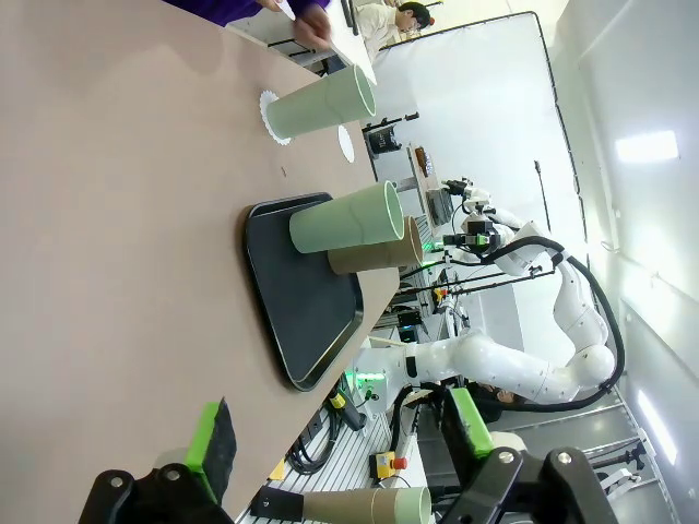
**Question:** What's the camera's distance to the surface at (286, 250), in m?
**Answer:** ~0.57 m.

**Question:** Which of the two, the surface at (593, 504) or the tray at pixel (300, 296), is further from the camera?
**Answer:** The tray at pixel (300, 296).

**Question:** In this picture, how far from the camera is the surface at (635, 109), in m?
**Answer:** ~2.47 m.

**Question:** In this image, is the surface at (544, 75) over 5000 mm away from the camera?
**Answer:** No.

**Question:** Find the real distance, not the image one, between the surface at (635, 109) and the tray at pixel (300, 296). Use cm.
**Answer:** ~337 cm.

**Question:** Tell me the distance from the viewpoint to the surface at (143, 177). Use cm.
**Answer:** ~34 cm.

